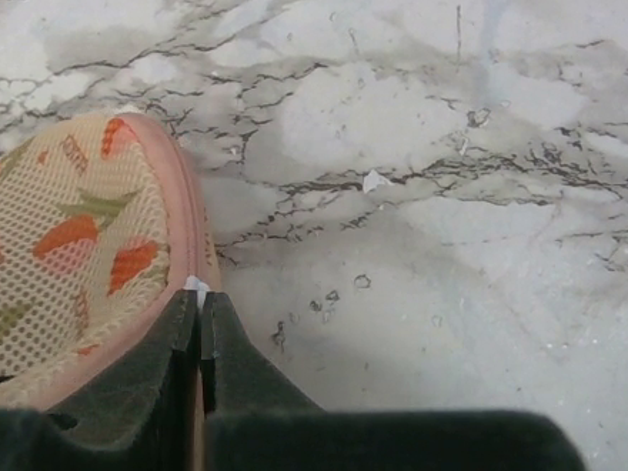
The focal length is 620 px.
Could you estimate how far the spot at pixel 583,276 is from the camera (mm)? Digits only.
216
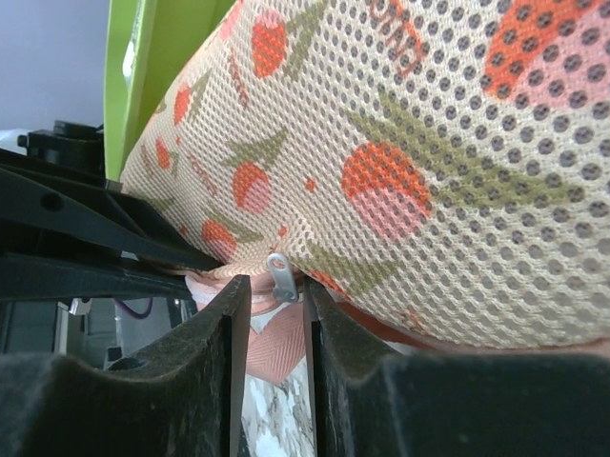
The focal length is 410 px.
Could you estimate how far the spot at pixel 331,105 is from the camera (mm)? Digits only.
98
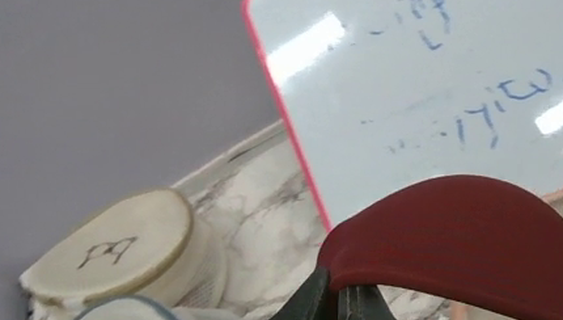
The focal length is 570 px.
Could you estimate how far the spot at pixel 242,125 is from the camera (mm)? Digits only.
734
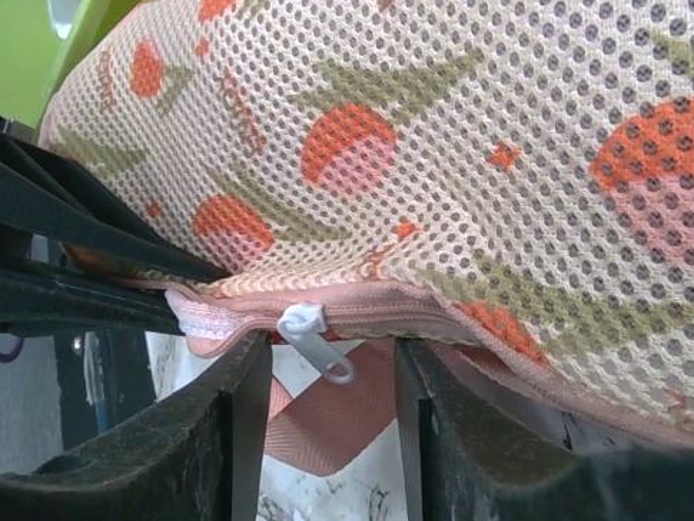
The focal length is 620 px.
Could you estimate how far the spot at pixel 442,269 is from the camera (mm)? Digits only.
118
